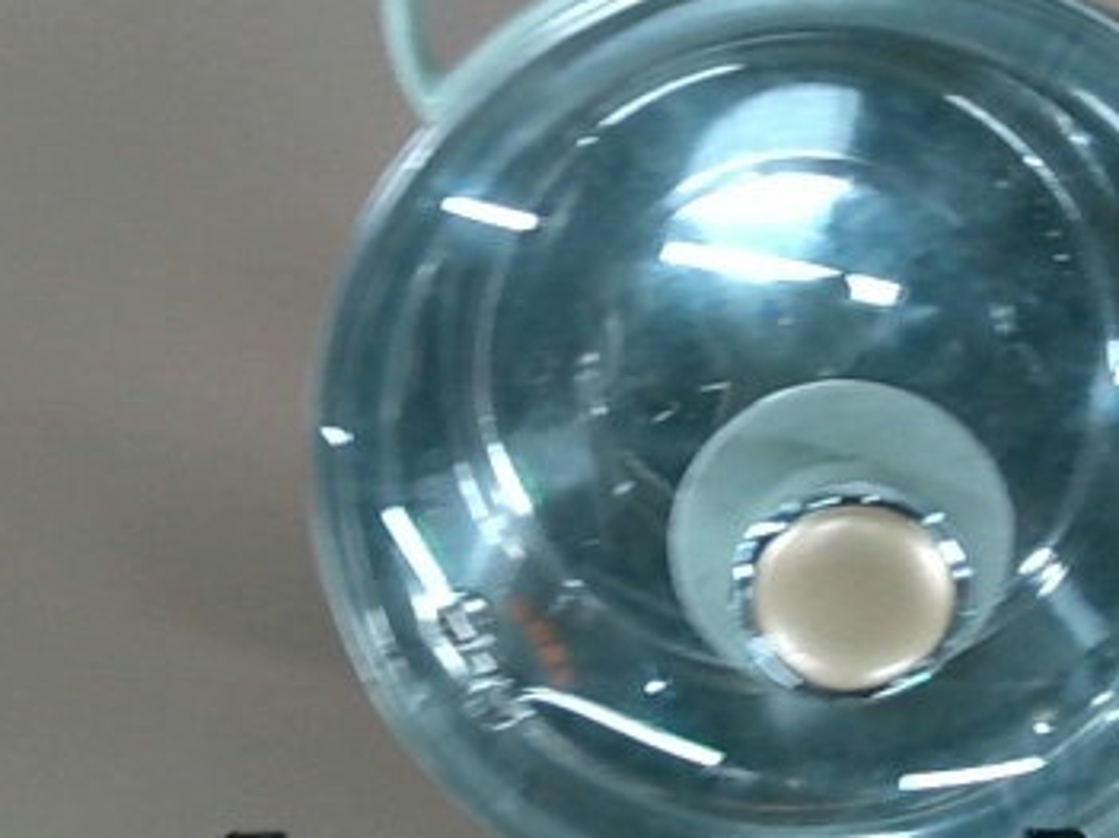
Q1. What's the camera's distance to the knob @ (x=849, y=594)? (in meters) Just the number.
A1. 0.233

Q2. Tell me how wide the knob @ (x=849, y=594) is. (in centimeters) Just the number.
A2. 3.7

